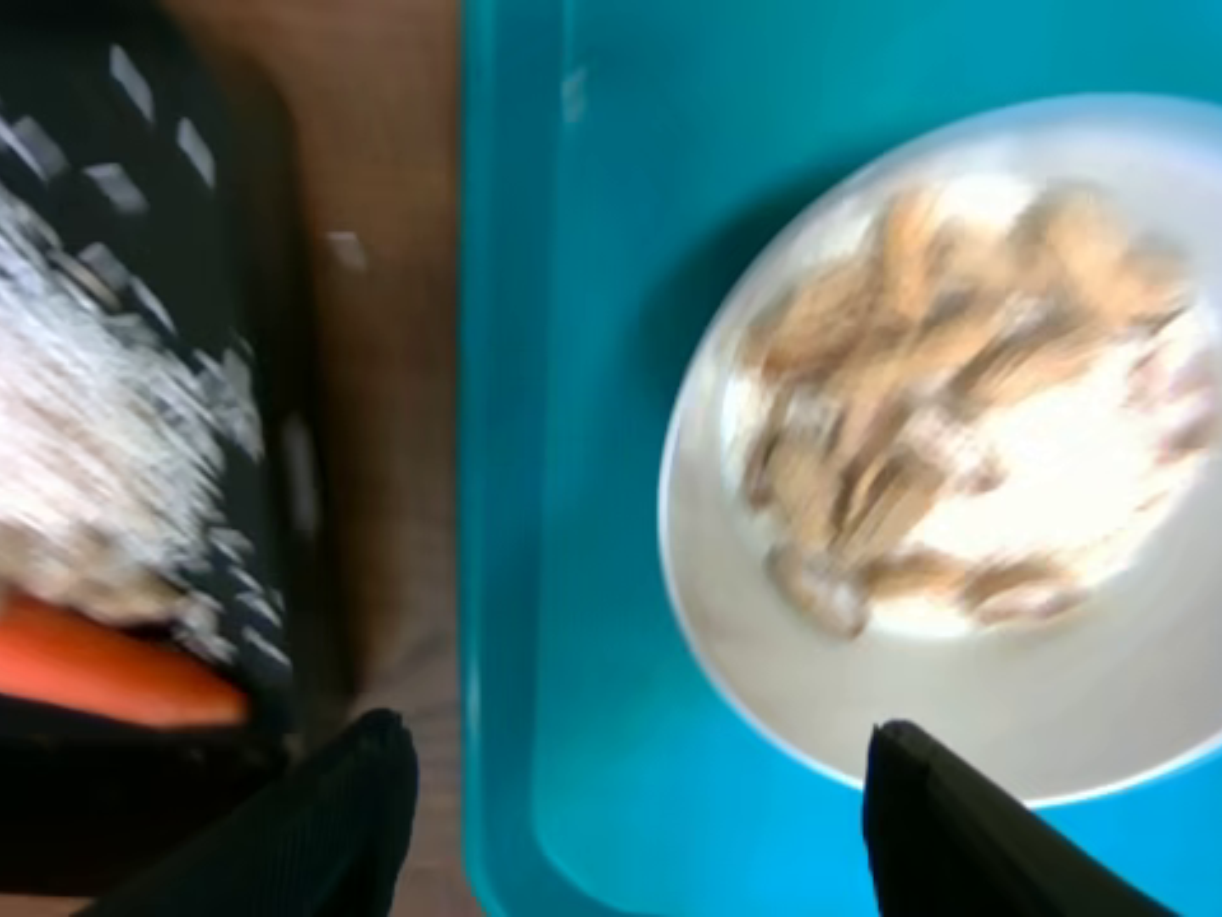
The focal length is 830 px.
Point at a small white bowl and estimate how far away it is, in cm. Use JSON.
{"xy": [1022, 434], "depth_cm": 16.1}
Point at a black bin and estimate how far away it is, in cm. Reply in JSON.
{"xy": [57, 714], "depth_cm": 20.9}
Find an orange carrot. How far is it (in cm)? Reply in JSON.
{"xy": [31, 632], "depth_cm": 18.6}
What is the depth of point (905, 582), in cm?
17.6
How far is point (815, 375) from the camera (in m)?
0.161
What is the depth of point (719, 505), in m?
0.174
